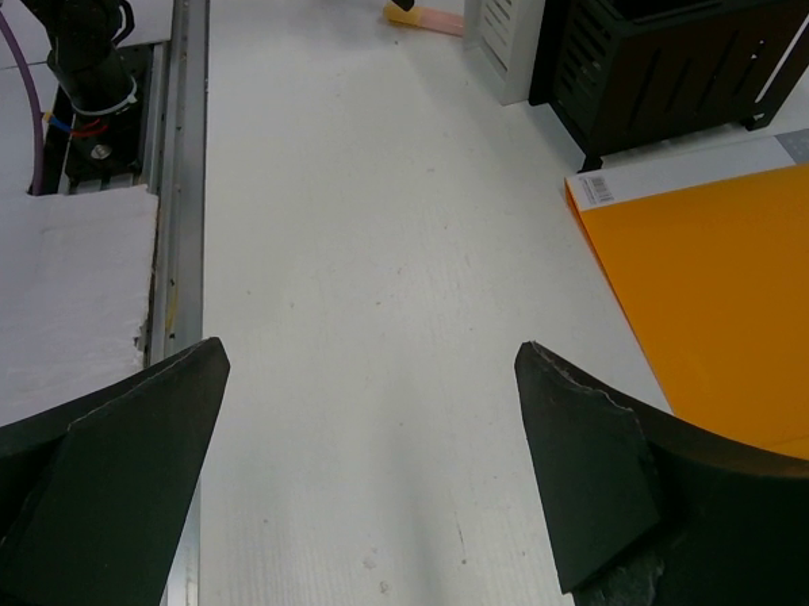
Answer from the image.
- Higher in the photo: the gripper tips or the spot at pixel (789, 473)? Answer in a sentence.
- The gripper tips are higher in the photo.
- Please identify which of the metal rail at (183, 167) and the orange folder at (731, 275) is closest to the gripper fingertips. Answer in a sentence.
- The orange folder is nearest.
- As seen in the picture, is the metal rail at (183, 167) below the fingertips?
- No.
